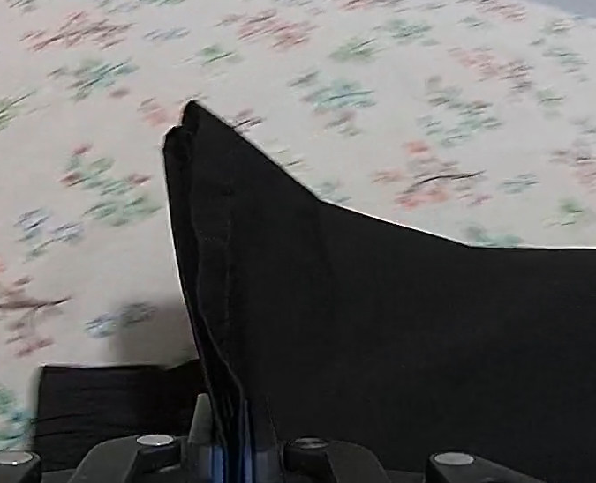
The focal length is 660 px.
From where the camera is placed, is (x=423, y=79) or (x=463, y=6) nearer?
(x=423, y=79)

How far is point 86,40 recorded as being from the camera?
34.1 centimetres

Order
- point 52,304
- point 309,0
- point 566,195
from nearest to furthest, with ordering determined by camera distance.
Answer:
point 52,304 → point 566,195 → point 309,0

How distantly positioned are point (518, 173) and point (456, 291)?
11.7 cm

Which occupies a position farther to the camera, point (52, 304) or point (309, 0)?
point (309, 0)

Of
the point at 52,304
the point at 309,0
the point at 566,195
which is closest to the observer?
the point at 52,304

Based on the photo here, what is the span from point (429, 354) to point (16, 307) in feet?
0.486

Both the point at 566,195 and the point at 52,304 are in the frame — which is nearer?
the point at 52,304

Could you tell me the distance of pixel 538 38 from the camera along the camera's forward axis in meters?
0.460

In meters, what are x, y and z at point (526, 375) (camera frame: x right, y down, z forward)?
(0.084, 0.048, 0.227)

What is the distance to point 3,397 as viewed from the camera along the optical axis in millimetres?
194

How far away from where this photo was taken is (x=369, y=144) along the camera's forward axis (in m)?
0.322

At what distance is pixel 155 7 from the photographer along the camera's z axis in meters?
0.381

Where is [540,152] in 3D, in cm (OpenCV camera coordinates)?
(13.7, -5.0, 34.9)

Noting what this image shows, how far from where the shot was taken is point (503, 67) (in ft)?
1.343

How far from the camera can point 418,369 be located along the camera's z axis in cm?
21.9

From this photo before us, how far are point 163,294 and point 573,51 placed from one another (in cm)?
38.3

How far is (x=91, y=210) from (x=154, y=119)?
0.067m

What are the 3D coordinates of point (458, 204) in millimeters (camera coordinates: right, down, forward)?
(76, -18, 303)

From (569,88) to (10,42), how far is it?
1.161ft

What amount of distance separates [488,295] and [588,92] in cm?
24.6

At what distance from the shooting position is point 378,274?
0.240 metres

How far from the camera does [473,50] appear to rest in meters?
0.417
